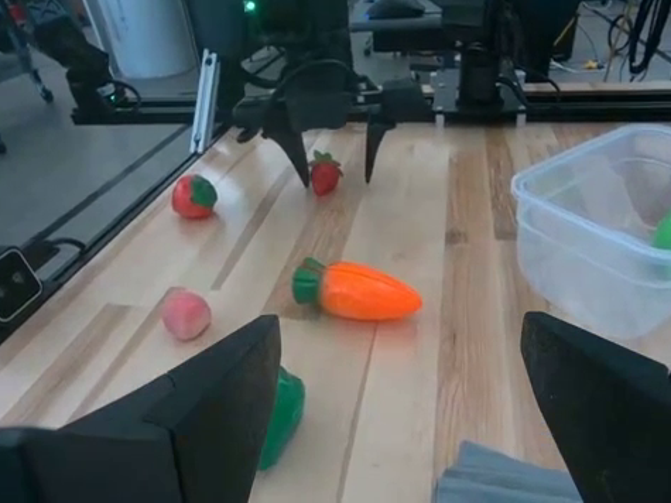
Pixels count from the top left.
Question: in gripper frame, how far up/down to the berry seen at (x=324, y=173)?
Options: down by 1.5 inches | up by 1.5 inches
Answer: down by 1.5 inches

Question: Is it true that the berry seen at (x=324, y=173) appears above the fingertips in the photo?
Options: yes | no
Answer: yes

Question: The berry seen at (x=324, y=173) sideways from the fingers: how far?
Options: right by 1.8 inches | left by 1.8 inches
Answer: left by 1.8 inches

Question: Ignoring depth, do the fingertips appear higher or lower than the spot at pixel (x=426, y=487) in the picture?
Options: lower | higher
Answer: higher

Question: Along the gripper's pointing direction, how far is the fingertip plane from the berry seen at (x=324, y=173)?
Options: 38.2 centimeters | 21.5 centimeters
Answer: 38.2 centimeters

